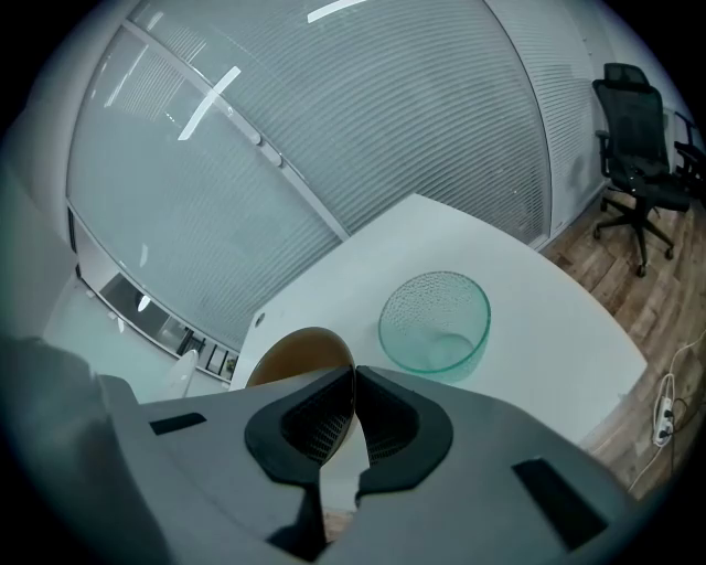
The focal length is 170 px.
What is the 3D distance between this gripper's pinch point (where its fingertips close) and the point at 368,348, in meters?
0.136

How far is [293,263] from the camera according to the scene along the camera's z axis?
0.666 meters

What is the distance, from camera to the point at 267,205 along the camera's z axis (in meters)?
0.520

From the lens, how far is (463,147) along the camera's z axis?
1.423ft

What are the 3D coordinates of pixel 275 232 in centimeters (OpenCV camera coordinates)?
(-29.8, -19.0, 58.0)

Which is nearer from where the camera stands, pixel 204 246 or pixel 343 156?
pixel 343 156

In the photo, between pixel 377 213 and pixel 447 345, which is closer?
pixel 447 345

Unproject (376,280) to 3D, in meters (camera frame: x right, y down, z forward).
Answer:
(0.043, -0.004, 0.319)

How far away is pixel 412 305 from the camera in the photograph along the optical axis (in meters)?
0.137

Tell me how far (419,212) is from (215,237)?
0.743 m

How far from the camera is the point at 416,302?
137 mm

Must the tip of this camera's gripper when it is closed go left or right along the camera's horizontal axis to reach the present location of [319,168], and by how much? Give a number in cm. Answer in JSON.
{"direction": "left", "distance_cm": 10.5}

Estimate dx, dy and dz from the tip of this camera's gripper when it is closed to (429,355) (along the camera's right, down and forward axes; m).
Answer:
(0.092, 0.029, 0.063)

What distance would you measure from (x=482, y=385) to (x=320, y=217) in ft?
2.002

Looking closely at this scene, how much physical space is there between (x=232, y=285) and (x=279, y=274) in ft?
0.850

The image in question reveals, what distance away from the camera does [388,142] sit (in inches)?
17.08

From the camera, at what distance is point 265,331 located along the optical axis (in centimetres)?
49.9

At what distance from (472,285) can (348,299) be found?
0.256 m

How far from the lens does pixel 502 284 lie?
163mm

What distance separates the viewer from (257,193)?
48.9 cm

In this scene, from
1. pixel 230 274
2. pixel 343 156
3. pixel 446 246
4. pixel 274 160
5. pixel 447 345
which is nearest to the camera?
pixel 447 345

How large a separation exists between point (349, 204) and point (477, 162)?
525mm

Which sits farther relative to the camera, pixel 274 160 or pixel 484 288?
pixel 274 160

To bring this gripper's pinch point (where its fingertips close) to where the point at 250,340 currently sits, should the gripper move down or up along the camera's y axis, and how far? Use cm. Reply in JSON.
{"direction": "down", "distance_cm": 15.8}

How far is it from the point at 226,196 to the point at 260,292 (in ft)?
1.454

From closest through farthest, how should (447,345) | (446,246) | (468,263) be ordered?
1. (447,345)
2. (468,263)
3. (446,246)

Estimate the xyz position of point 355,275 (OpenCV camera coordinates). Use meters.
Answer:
(0.003, -0.017, 0.377)
